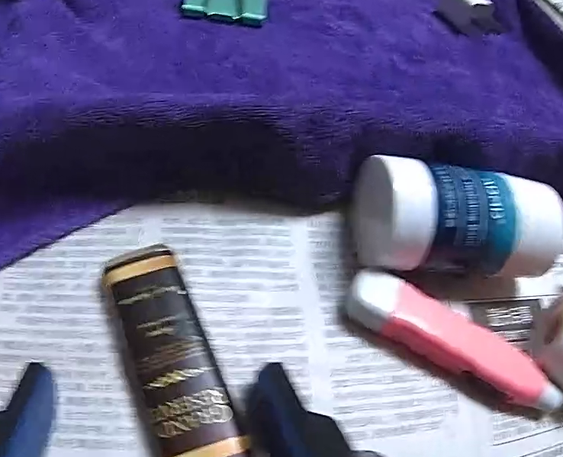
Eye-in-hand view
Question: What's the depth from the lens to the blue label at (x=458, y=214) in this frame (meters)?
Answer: Looks like 0.14 meters.

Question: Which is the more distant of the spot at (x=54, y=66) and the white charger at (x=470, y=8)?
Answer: The white charger at (x=470, y=8) is more distant.

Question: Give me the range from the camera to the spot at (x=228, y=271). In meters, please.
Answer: Somewhere near 0.14 meters.

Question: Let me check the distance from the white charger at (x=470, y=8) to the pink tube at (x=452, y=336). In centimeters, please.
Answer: ~22 centimeters

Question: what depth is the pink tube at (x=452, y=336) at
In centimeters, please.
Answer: The depth is 14 centimeters.

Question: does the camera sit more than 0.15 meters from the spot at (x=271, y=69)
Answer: yes

